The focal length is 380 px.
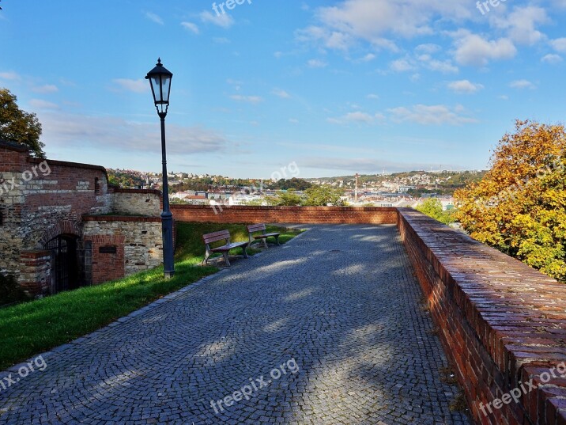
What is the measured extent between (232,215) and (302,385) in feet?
62.8

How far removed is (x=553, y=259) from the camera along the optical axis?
12.4m

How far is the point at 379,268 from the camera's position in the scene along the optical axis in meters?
8.89

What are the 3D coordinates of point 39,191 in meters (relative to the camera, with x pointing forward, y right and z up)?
(11.05, -7.21, 0.63)

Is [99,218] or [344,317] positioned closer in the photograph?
[344,317]

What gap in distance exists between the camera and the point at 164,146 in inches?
311

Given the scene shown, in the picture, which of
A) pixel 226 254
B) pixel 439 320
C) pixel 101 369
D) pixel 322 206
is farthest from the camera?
pixel 322 206

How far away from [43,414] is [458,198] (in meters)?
17.2

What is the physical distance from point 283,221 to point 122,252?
34.4 feet

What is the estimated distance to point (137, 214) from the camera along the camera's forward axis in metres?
16.8

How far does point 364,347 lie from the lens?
4341mm

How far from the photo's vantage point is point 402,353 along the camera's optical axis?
4.12 metres

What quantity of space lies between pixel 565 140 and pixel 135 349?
16.8m

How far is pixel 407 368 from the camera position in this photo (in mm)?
3755

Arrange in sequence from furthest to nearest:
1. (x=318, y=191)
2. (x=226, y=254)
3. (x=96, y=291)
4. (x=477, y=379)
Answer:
(x=318, y=191) → (x=226, y=254) → (x=96, y=291) → (x=477, y=379)

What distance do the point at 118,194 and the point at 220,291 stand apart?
37.3ft

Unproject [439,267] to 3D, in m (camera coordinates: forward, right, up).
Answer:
(4.50, 1.82, -0.64)

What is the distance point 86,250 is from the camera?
43.5 feet

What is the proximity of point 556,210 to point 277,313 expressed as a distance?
451 inches

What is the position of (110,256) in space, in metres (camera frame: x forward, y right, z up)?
(13.33, -6.13, -1.54)

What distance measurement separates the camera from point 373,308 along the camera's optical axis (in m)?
5.85

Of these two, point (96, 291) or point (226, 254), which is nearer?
point (96, 291)

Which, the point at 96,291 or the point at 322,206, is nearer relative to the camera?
the point at 96,291
